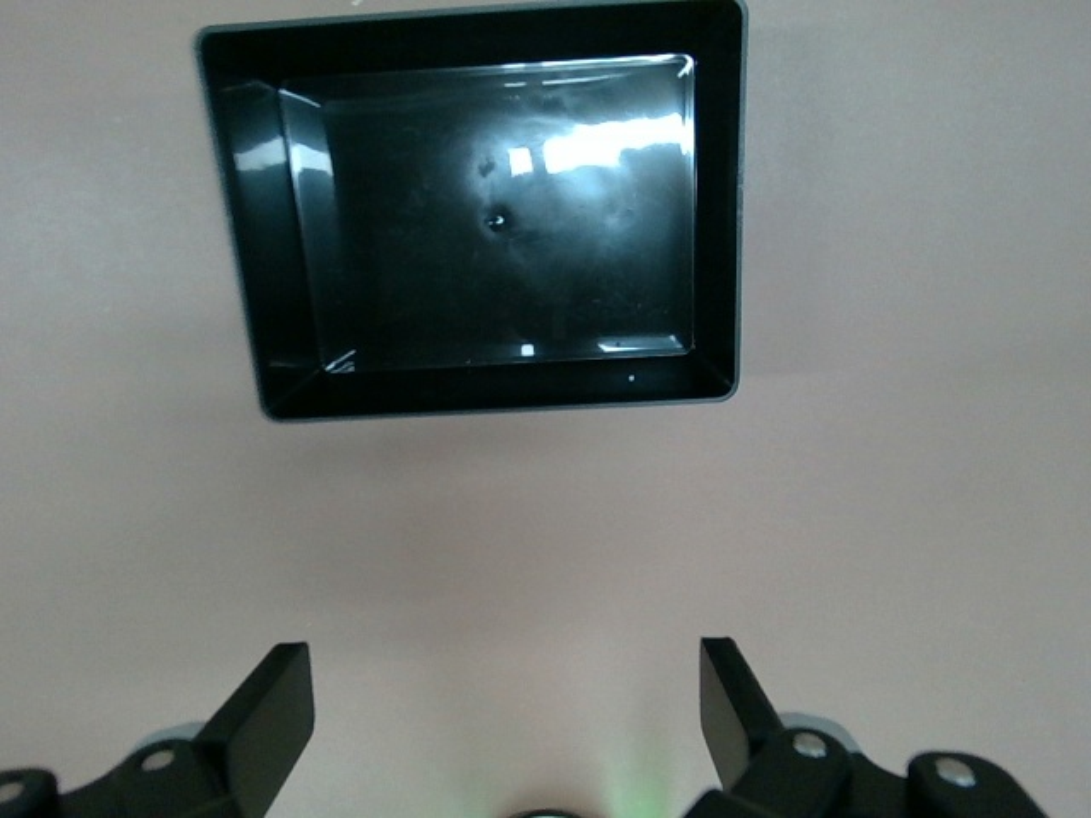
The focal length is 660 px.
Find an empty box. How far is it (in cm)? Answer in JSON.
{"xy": [716, 203], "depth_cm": 45.3}
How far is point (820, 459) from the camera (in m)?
0.552
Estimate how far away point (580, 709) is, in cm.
63.3
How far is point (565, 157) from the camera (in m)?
0.491
